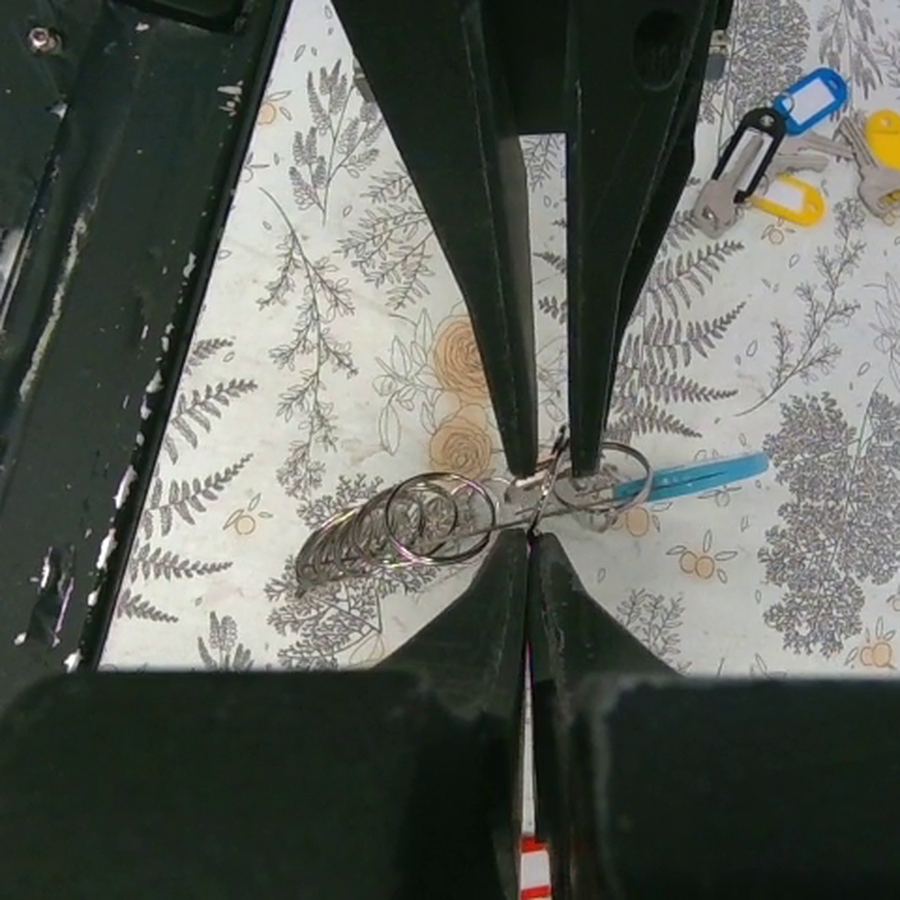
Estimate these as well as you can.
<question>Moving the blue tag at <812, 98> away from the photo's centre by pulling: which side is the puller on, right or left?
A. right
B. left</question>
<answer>A. right</answer>
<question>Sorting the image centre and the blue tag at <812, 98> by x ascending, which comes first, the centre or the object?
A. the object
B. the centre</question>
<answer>B. the centre</answer>
